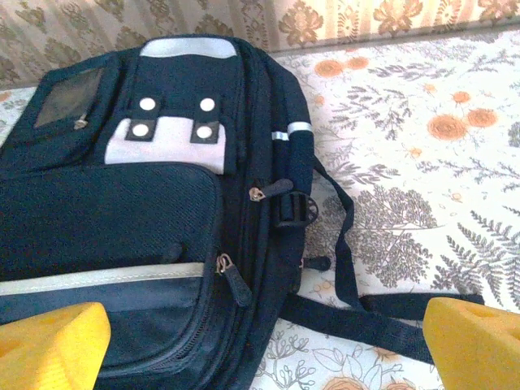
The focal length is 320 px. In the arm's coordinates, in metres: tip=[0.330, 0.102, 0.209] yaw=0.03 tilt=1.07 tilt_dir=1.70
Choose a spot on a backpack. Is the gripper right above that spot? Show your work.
Backpack: pixel (158, 162)
Where the gripper would land: (309, 380)
Offset right in the image ~ -0.106 m
Offset up in the image ~ 0.157 m
Image right, in the arm's axes = (cos(yaw), sin(yaw)) = (cos(0.03), sin(0.03)) = (1.000, 0.030)
Image up, in the arm's axes = (-sin(yaw), cos(yaw)) = (-0.030, 1.000)
Move = offset right * image right + offset up * image up = -0.106 * (1.000, 0.030) + 0.157 * (-0.030, 1.000) = (-0.111, 0.154) m
Target = tip + move = (0.330, 0.102) + (-0.111, 0.154) = (0.219, 0.256) m
Distance to move = sqrt((-0.111)**2 + 0.154**2) = 0.190 m
Lined up (within 0.02 m)? 0.190 >= 0.02, so no
